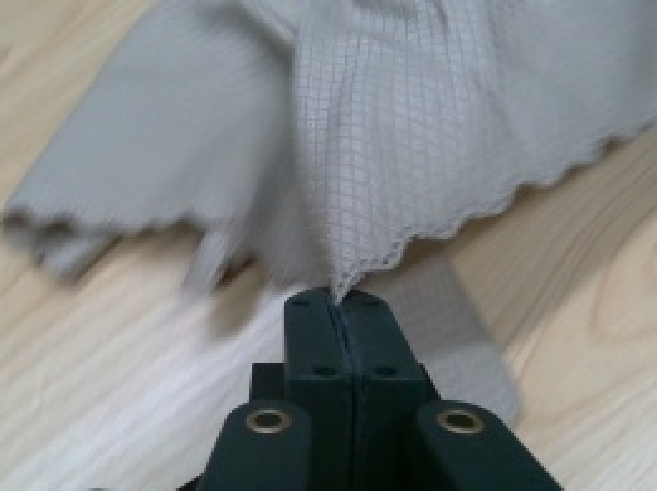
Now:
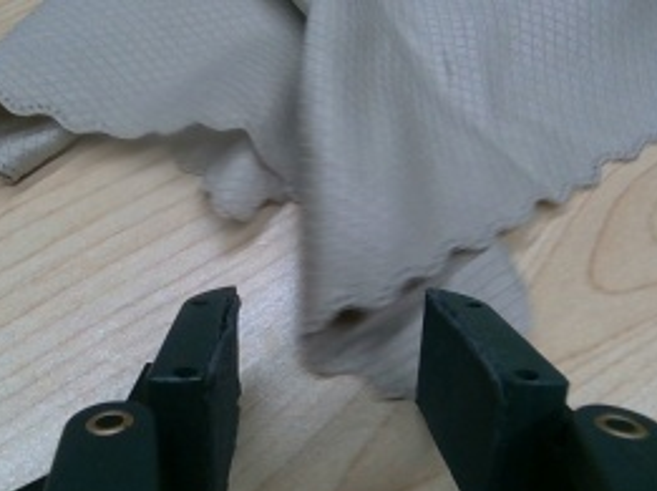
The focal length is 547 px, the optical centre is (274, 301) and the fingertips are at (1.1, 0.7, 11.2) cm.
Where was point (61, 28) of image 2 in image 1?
[86, 138]
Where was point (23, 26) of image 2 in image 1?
[57, 140]
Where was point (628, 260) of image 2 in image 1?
[629, 308]
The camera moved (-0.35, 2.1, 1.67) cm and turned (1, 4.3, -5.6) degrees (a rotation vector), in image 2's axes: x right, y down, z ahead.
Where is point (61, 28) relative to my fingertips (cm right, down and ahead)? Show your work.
Match in image 1: (86, 138)
Lens distortion: small
Without the rotation = (86, 138) rotated by (-1, -4.3, 5.6) degrees = (57, 124)
Parallax in y = 124 - 28 = 96 px
Pixels from centre = 124 - 301 = -177 px
Depth = (focal length · move down - pixels from centre · move ahead) / parallax = (547 · 2.1 - (-177) · 1.67) / 96 = (1148.7 - (-295.59)) / 96 = 1444.29 / 96 = 15.0 cm
Right of the camera = (x - centre x) · depth / focal length = (61 - 274) · 15.0 / 547 = -5.8 cm
Down from the camera = (y - centre y) · depth / focal length = (28 - 301) · 15.0 / 547 = -7.5 cm
From the fingertips = (right, down, depth) - fingertips = (-5.8, -7.5, 15.0) - (1.1, 0.7, 11.2) = (-6.9, -8.2, 3.8) cm
Between the fingers? no
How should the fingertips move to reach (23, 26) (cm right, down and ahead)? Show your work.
Match in image 1: (57, 140)
Lens distortion: small
Without the rotation = (57, 140) rotated by (-1, -4.3, 5.6) degrees = (26, 122)
Parallax in y = 122 - 26 = 96 px
Pixels from centre = 122 - 301 = -179 px
Depth = (focal length · move down - pixels from centre · move ahead) / parallax = (547 · 2.1 - (-179) · 1.67) / 96 = (1148.7 - (-298.93)) / 96 = 1447.63 / 96 = 15.1 cm
Right of the camera = (x - centre x) · depth / focal length = (23 - 274) · 15.1 / 547 = -6.9 cm
Down from the camera = (y - centre y) · depth / focal length = (26 - 301) · 15.1 / 547 = -7.6 cm
From the fingertips = (right, down, depth) - fingertips = (-6.9, -7.6, 15.1) - (1.1, 0.7, 11.2) = (-8.0, -8.3, 3.9) cm
Between the fingers? no
